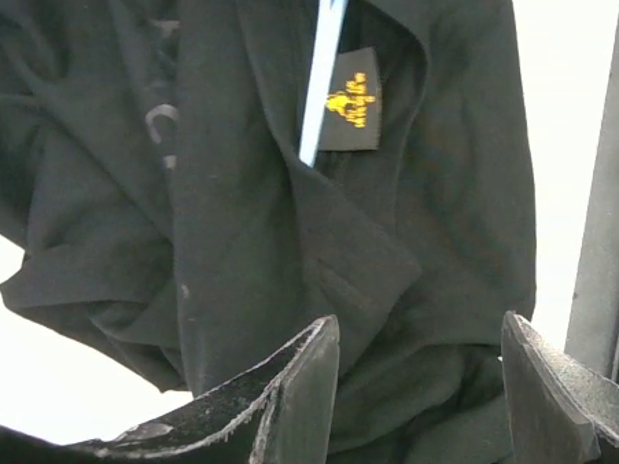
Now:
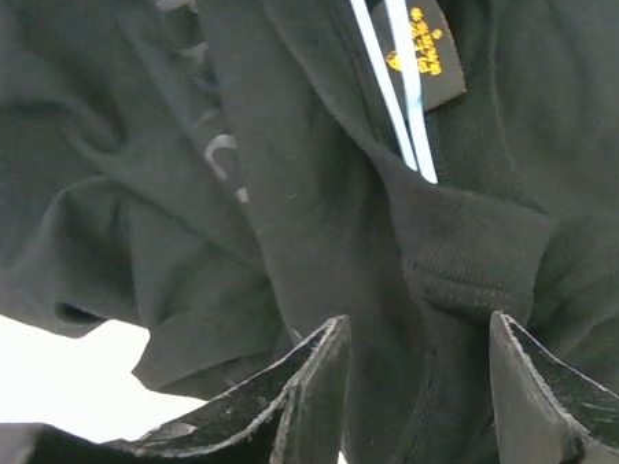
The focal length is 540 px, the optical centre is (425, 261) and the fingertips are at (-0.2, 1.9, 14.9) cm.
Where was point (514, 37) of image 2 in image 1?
[430, 117]
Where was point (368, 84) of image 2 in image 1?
[301, 112]
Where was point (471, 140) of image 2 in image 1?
[370, 184]
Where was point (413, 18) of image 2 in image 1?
[356, 79]
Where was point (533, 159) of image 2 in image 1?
[416, 212]
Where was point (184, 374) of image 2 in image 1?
[54, 301]
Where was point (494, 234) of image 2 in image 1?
[381, 258]
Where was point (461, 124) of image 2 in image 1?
[367, 168]
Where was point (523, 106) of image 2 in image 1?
[421, 170]
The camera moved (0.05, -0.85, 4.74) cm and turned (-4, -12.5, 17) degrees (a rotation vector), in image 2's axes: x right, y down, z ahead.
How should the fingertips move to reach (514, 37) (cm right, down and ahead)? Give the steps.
Match in image 1: (430, 117)
Lens distortion: small
Without the rotation = (430, 117) rotated by (4, 12.5, -17) degrees = (499, 61)
Disparity in y = 61 − 37 = 24 px
Pixels from centre = 61 − 261 = -200 px
Depth = (focal length × move down − pixels from centre × move ahead) / disparity = (540 × (-0.85) − (-200) × 4.74) / 24 = (-459 − (-948)) / 24 = 489 / 24 = 20.4 cm
Right of the camera = (x − centre x) × depth / focal length = (514 − 425) × 20.4 / 540 = 3.4 cm
Down from the camera = (y − centre y) × depth / focal length = (37 − 261) × 20.4 / 540 = -8.5 cm
From the fingertips = (right, down, depth) − fingertips = (3.4, -8.5, 20.4) − (-0.2, 1.9, 14.9) = (3.6, -10.4, 5.5) cm
Between the fingers? no
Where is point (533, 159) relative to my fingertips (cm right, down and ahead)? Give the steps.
Match in image 1: (416, 212)
Lens distortion: small
Without the rotation = (416, 212) rotated by (4, 12.5, -17) degrees = (514, 160)
Disparity in x = 514 − 533 = -19 px
Pixels from centre = 514 − 425 = 89 px
Depth = (focal length × move right − pixels from centre × move ahead) / disparity = (540 × 0.05 − 89 × 4.74) / (-19) = (27 − 421.86) / (-19) = -394.86 / (-19) = 20.8 cm
Right of the camera = (x − centre x) × depth / focal length = (533 − 425) × 20.8 / 540 = 4.2 cm
Down from the camera = (y − centre y) × depth / focal length = (159 − 261) × 20.8 / 540 = -3.9 cm
From the fingertips = (right, down, depth) − fingertips = (4.2, -3.9, 20.8) − (-0.2, 1.9, 14.9) = (4.4, -5.8, 5.9) cm
Between the fingers? no
